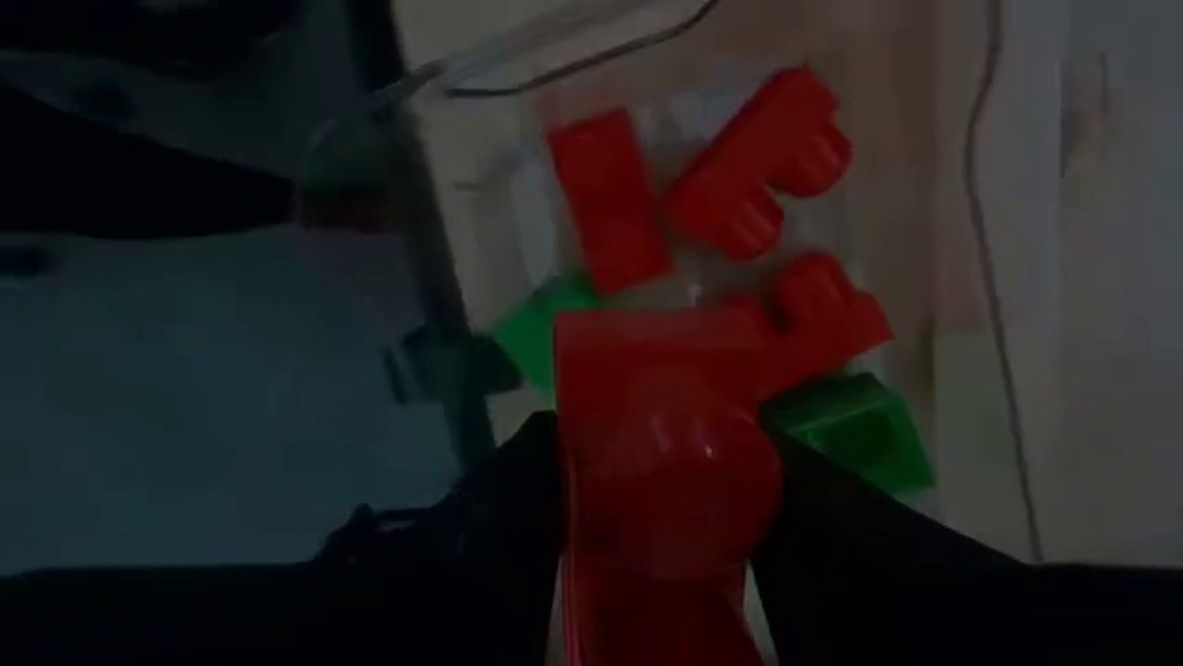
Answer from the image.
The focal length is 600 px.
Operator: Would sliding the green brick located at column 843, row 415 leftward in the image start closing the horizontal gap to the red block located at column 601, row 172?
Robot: yes
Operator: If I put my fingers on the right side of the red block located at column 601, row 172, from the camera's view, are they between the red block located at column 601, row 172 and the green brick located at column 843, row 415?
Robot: yes
